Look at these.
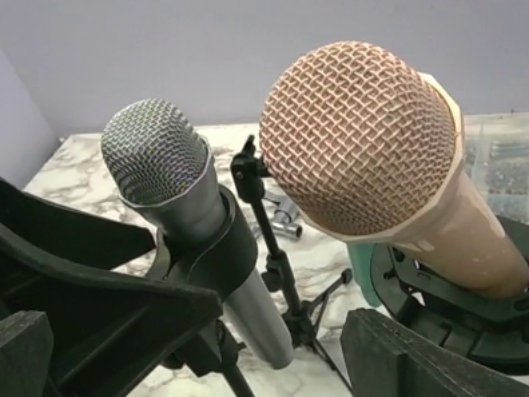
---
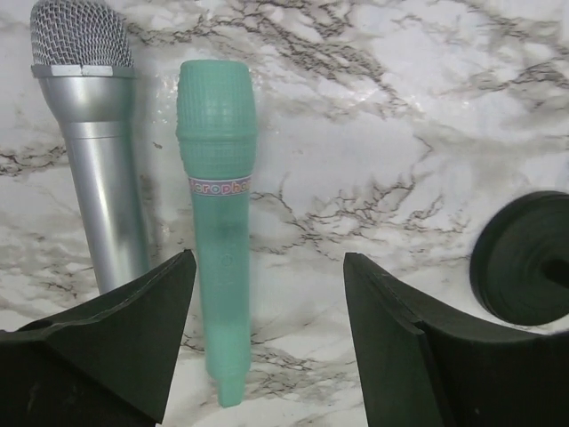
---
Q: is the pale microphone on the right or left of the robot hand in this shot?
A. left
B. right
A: A
